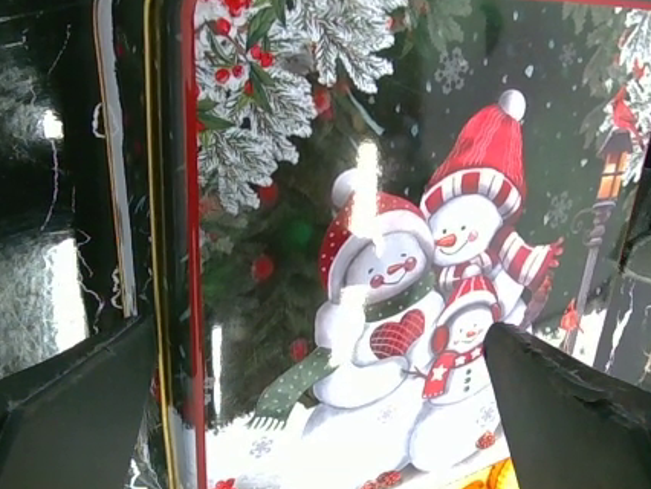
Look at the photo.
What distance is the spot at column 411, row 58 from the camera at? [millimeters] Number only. 143
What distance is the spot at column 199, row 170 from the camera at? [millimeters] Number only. 124
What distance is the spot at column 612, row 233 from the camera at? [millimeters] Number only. 217
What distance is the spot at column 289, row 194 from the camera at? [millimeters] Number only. 137
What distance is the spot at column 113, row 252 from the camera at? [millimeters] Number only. 185
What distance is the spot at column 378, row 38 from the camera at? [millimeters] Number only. 136
